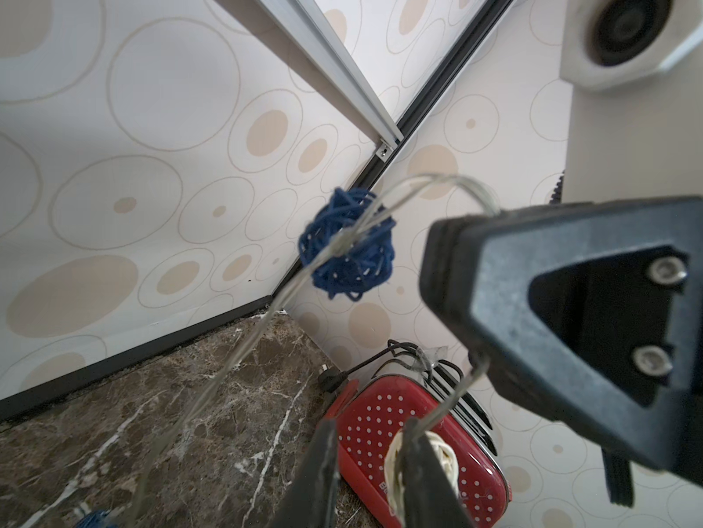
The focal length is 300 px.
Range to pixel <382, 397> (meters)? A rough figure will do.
~0.43 m.
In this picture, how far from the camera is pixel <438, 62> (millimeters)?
~549 mm.
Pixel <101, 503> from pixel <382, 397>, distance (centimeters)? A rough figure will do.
~31 cm.
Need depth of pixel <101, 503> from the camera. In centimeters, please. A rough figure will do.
~29 cm.
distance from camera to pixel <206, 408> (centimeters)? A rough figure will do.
~41 cm.
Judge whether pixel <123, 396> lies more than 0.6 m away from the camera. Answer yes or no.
No.
